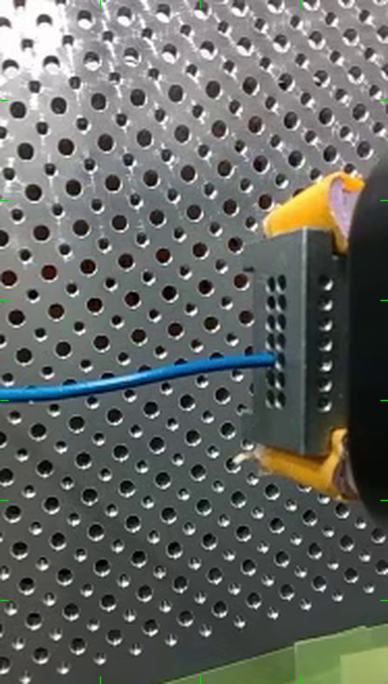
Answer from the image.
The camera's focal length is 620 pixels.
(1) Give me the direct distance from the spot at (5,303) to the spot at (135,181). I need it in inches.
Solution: Best guess: 4 inches.
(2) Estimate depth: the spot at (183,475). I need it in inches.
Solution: That's 13 inches.
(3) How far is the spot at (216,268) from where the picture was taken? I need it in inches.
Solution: Approximately 13 inches.
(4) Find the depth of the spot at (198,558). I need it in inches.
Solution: About 14 inches.
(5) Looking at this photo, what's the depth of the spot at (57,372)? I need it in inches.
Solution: It's 13 inches away.
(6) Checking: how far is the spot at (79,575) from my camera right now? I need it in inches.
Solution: It's about 13 inches away.
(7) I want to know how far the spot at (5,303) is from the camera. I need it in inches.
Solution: Depth: 12 inches.
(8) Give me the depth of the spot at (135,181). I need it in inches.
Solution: 13 inches from the camera.
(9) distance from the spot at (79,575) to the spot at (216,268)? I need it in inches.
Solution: Just about 7 inches.
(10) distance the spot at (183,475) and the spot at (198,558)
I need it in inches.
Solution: It comes to 2 inches.
